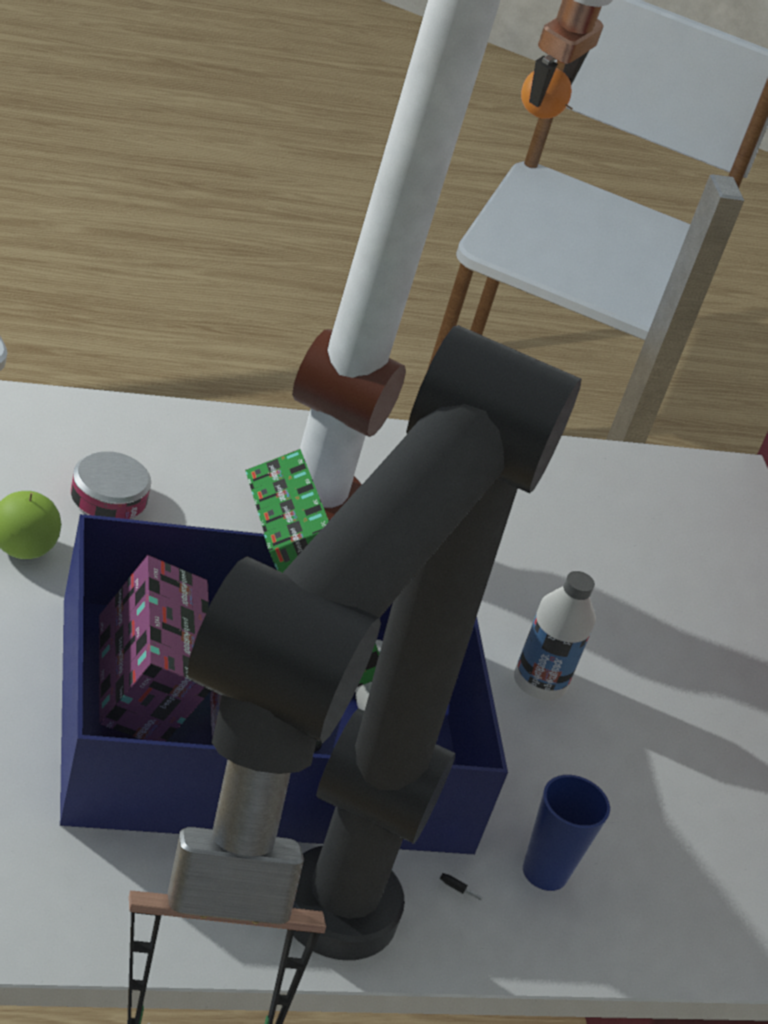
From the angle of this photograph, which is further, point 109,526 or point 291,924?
point 109,526

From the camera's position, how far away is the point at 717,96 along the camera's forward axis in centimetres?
375.0

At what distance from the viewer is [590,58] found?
3.794 m

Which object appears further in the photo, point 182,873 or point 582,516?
point 582,516

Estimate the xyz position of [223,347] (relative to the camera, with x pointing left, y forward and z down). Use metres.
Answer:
(0.322, 4.053, -0.330)

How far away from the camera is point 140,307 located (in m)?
4.089

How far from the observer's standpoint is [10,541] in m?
2.077

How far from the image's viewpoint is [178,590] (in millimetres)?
1983

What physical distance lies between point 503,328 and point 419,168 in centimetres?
237.8

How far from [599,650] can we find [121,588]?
1.787 feet

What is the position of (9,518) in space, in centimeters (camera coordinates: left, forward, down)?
(38.5, 207.3, 0.7)

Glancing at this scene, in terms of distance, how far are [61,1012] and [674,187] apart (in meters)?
2.905

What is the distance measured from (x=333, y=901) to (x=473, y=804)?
0.178 metres

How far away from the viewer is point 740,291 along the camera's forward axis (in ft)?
15.396

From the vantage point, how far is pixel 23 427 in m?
2.277

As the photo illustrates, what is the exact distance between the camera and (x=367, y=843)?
5.740ft

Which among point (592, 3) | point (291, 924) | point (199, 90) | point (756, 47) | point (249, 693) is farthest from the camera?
point (199, 90)

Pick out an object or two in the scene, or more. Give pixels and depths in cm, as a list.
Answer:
- plug (458, 885): 190.8 cm
- cup (564, 830): 187.4 cm
